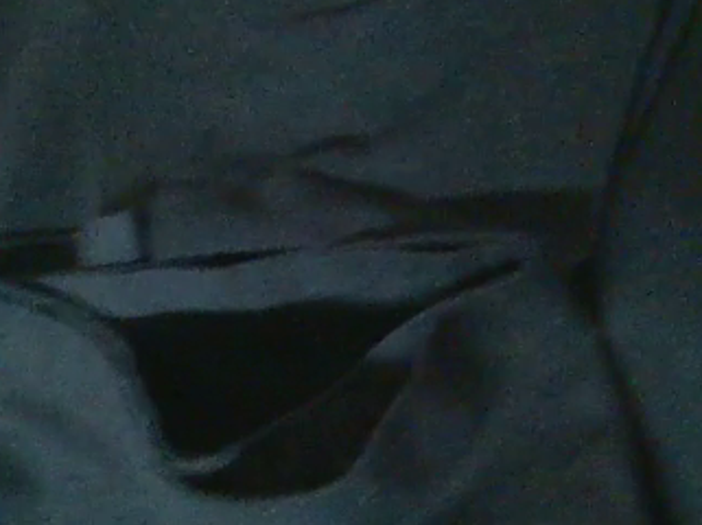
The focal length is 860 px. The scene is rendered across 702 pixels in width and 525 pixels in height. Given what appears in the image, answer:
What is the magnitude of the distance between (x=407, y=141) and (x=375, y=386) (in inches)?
2.22

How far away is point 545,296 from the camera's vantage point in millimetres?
162

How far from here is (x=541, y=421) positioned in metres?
0.167

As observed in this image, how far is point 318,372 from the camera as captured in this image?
184 mm

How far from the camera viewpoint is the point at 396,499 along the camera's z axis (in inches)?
6.22

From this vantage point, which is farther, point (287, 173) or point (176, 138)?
point (176, 138)

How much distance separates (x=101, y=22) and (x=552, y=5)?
13.9cm

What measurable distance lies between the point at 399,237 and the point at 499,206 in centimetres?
2.2

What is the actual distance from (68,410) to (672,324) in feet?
0.475

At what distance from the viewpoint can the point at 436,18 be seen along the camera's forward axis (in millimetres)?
191

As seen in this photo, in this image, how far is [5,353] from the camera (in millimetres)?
222

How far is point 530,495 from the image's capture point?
165 mm

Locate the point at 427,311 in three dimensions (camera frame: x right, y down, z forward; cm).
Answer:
(1.4, 0.9, 16.2)

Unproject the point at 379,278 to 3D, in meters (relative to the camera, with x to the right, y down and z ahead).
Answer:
(0.006, 0.003, 0.174)

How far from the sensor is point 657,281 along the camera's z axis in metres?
0.163

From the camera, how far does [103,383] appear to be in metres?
0.198

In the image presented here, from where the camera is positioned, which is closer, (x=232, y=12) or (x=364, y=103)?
(x=364, y=103)

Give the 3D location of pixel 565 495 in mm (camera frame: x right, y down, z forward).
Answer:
(41, 45, 164)

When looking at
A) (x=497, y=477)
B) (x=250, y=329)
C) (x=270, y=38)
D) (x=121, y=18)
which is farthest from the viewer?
(x=121, y=18)

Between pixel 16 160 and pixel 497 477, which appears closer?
pixel 497 477

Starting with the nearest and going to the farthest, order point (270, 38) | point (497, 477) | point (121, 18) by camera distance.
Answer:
point (497, 477), point (270, 38), point (121, 18)

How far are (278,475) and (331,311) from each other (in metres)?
0.037

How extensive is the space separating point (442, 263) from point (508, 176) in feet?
0.084
